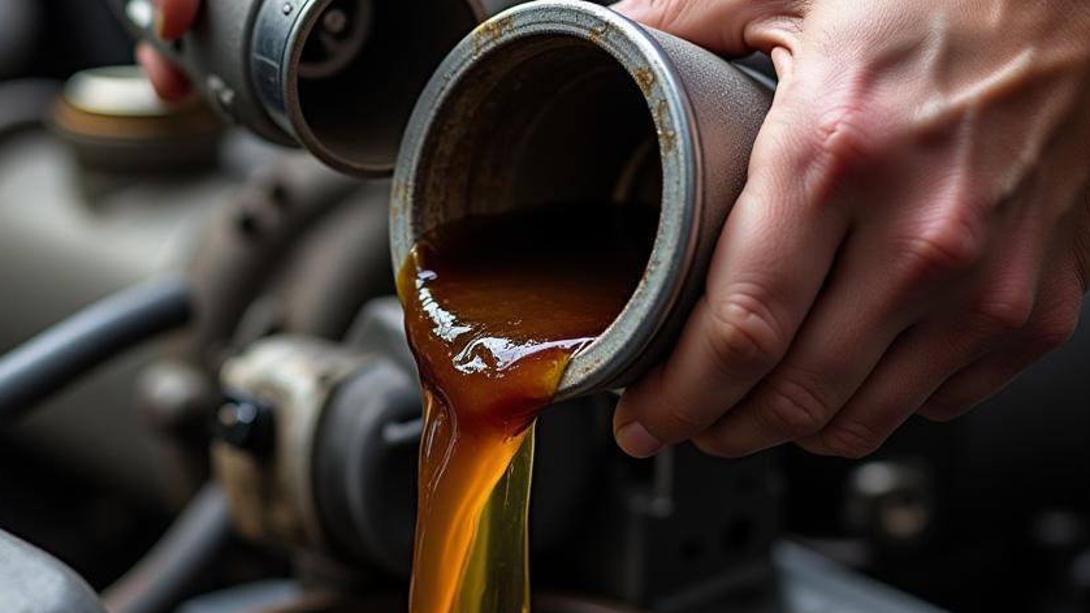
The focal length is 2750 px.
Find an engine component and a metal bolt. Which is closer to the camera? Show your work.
Engine component: at (106, 232), depth ≈ 94.9 cm
Metal bolt: at (890, 501), depth ≈ 82.5 cm
Comparison: 82.5 < 94.9
Closer: metal bolt
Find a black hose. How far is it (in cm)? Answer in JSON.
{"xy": [35, 368], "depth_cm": 74.1}
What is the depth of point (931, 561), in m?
0.884
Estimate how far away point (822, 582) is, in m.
0.746
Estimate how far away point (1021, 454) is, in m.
0.859
